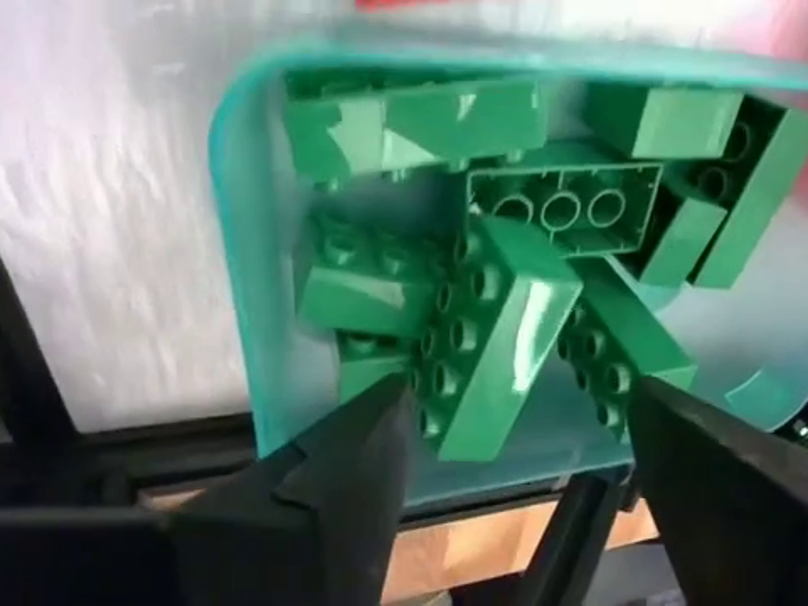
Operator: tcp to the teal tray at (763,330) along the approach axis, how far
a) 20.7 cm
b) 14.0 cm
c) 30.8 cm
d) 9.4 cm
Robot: d)
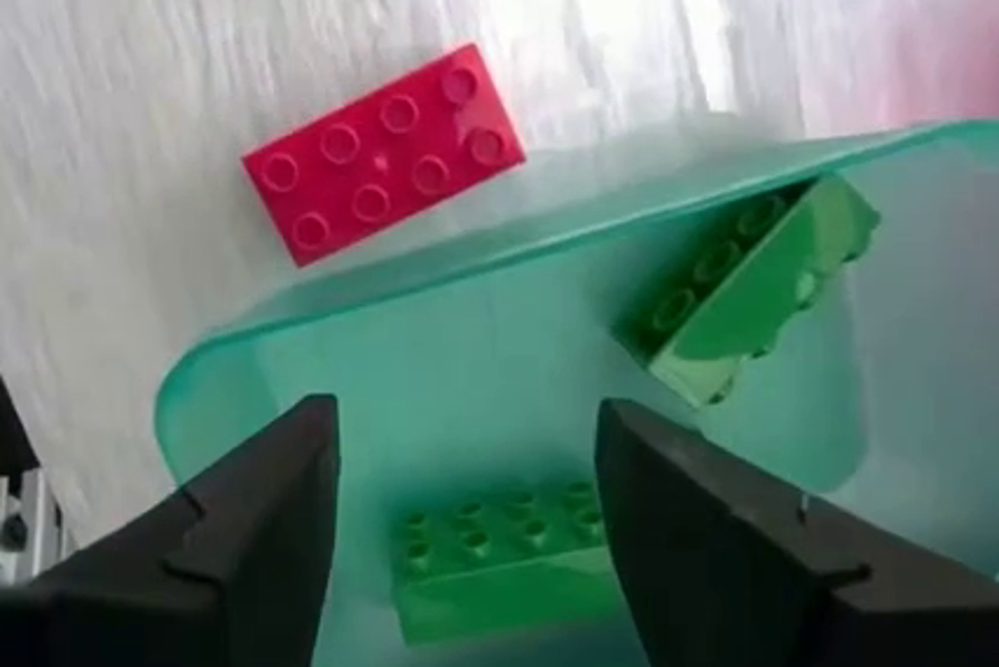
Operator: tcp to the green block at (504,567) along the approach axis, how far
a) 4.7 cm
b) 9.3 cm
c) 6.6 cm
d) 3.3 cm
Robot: c)
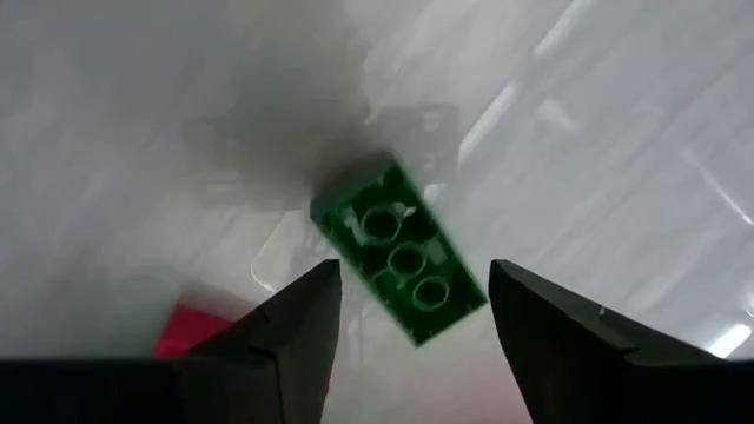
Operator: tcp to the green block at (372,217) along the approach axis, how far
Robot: 1.2 cm
